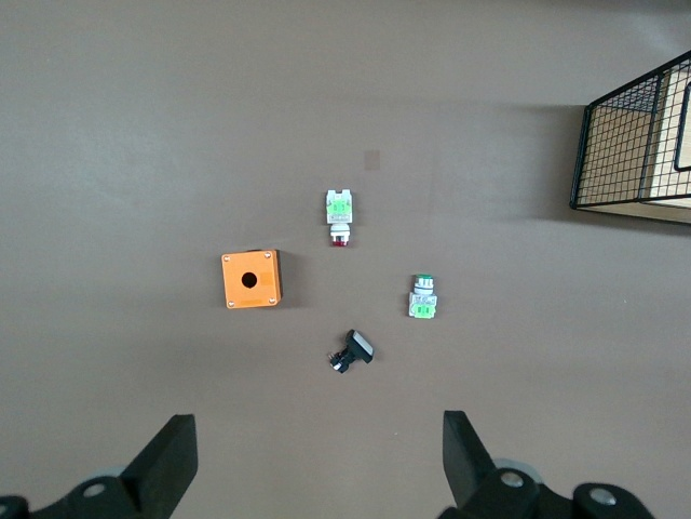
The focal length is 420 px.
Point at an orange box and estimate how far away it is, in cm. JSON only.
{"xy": [251, 273], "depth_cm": 58.9}
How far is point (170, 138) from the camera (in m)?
0.63
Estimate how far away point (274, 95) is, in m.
0.62
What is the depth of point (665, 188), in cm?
46.9
